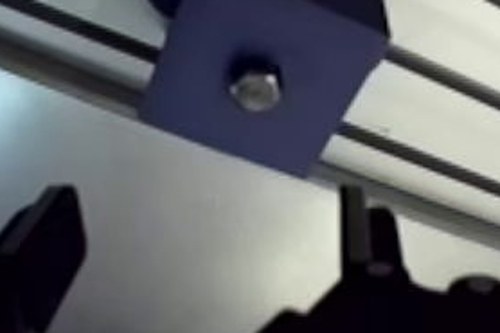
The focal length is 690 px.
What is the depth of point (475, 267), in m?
0.401
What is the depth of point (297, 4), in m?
0.241
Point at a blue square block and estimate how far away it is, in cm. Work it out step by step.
Pixel: (279, 8)
Edges: (179, 8), (360, 84)
Size in the image = sqrt((360 - 179)^2 + (84 - 8)^2) = 196 px
Physical size: about 7.3 cm
Distance = focal length * physical size / size in the image = 690 * 7.3 / 196 = 25.7 cm
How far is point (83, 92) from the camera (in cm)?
33.0
